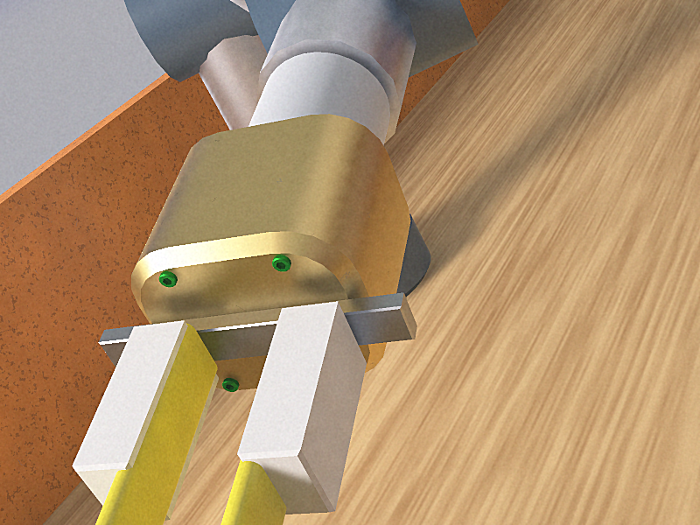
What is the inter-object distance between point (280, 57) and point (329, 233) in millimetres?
110

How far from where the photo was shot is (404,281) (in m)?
0.605

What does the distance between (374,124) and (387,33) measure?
4.5cm

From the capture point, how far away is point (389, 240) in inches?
12.05

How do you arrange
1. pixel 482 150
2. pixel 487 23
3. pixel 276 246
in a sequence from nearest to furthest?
pixel 276 246 < pixel 482 150 < pixel 487 23

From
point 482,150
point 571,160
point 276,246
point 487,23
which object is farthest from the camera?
point 487,23

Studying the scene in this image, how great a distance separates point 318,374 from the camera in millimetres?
252

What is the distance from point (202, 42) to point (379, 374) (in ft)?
0.653

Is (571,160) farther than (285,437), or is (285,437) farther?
(571,160)

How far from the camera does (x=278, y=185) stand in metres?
0.288

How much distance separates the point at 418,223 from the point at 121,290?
201 mm

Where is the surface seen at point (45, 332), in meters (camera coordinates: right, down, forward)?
(-0.174, 0.040, 0.597)

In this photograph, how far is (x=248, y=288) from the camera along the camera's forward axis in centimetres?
28.2

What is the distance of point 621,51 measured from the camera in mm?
816

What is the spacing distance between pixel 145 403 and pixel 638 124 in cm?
49.0

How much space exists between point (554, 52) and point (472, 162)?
7.69 inches

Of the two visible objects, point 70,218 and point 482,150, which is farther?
point 482,150

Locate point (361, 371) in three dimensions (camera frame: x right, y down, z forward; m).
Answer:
(0.003, 0.029, 0.280)

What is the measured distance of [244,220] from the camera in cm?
28.0

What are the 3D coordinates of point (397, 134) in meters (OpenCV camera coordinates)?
(0.041, -0.111, 0.900)

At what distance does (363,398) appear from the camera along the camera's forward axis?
0.531 metres

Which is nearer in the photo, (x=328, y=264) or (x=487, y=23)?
(x=328, y=264)

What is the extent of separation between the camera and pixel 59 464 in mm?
590
